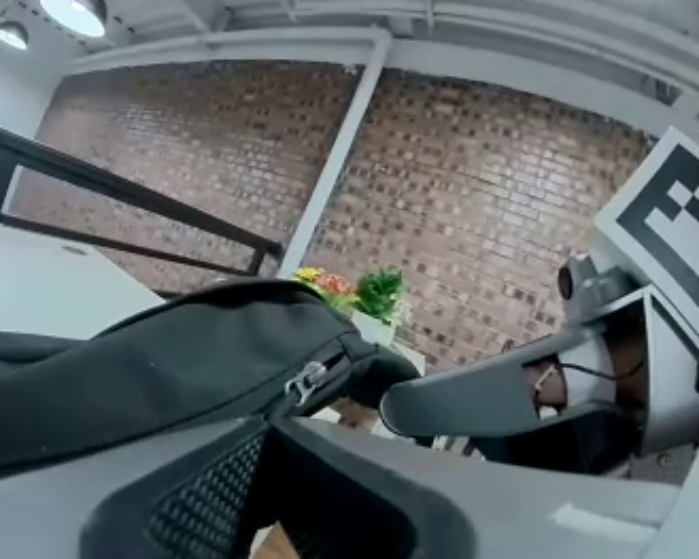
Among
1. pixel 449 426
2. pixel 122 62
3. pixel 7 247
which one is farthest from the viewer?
pixel 122 62

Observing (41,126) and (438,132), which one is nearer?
(438,132)

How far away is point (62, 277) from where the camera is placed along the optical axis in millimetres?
431

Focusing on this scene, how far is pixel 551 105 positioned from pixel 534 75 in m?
0.226

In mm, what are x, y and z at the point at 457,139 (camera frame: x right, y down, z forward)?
(664, -812, 1823)

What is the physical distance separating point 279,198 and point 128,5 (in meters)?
3.322

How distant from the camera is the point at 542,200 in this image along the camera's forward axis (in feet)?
5.490

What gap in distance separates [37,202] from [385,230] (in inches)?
191.62

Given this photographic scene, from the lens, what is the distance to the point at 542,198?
1.675 meters

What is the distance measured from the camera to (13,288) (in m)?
0.298

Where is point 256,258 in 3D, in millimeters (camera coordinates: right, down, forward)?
(-549, -126, 1835)

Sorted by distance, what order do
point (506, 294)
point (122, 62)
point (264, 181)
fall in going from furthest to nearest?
point (122, 62) → point (264, 181) → point (506, 294)

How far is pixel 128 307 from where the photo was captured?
47.0 cm

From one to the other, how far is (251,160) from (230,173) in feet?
0.659

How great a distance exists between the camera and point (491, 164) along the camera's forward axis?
1760 mm

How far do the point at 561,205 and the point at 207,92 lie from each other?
282.4 cm

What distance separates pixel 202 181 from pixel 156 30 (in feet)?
8.990

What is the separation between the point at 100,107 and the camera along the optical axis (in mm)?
2939

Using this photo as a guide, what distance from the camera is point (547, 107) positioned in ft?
5.569

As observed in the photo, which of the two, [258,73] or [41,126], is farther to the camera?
[41,126]

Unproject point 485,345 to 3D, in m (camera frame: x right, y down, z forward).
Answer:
(0.716, 0.343, 1.682)

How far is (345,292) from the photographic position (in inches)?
41.02

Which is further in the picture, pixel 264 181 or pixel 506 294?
pixel 264 181
